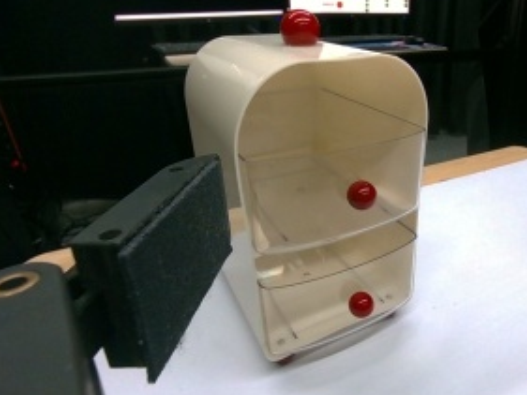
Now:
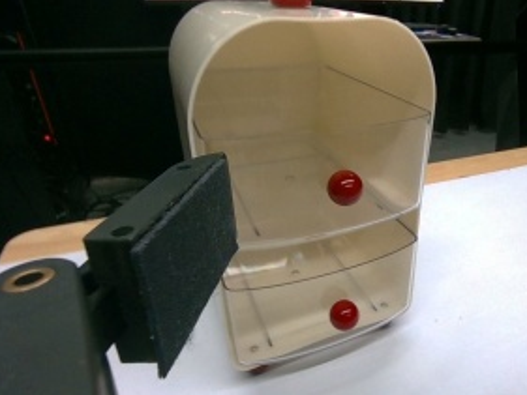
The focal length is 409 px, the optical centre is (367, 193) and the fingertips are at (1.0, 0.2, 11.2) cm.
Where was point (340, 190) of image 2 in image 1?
[359, 197]
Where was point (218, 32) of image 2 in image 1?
[250, 75]
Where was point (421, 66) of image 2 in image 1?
[416, 91]
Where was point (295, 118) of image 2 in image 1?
[295, 137]
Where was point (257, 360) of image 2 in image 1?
[288, 350]
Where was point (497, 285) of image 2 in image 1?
[484, 274]
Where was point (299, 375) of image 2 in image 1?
[322, 362]
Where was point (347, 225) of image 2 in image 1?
[358, 228]
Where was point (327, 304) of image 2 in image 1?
[345, 296]
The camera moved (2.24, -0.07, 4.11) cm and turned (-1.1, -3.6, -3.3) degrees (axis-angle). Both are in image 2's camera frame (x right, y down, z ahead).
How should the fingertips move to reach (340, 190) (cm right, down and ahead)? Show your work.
In image 1: (359, 197)
Lens distortion: small
Corrected for the turn = (359, 197) rotated by (1.1, 3.6, 3.3) degrees = (385, 189)
Disparity in x = 385 - 340 = 45 px
Pixels from centre = 385 - 367 = 18 px
Depth = (focal length * move right - pixels from centre * move ahead) / disparity = (409 * 2.24 - 18 * 4.11) / 45 = (916.16 - 73.98) / 45 = 842.18 / 45 = 18.7 cm
Right of the camera = (x - centre x) * depth / focal length = (340 - 367) * 18.7 / 409 = -1.2 cm
Down from the camera = (y - centre y) * depth / focal length = (190 - 193) * 18.7 / 409 = -0.1 cm
From the fingertips = (right, down, depth) - fingertips = (-1.2, -0.1, 18.7) - (1.0, 0.2, 11.2) = (-2.2, -0.3, 7.5) cm
Between the fingers? no
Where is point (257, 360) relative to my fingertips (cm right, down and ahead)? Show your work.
In image 1: (288, 350)
Lens distortion: small
Corrected for the turn = (288, 350) rotated by (1.1, 3.6, 3.3) degrees = (306, 335)
Disparity in x = 306 - 257 = 49 px
Pixels from centre = 306 - 367 = -61 px
Depth = (focal length * move right - pixels from centre * move ahead) / disparity = (409 * 2.24 - (-61) * 4.11) / 49 = (916.16 - (-250.71)) / 49 = 1166.87 / 49 = 23.8 cm
Right of the camera = (x - centre x) * depth / focal length = (257 - 367) * 23.8 / 409 = -6.4 cm
Down from the camera = (y - centre y) * depth / focal length = (360 - 193) * 23.8 / 409 = 9.7 cm
From the fingertips = (right, down, depth) - fingertips = (-6.4, 9.7, 23.8) - (1.0, 0.2, 11.2) = (-7.4, 9.5, 12.6) cm
Between the fingers? no
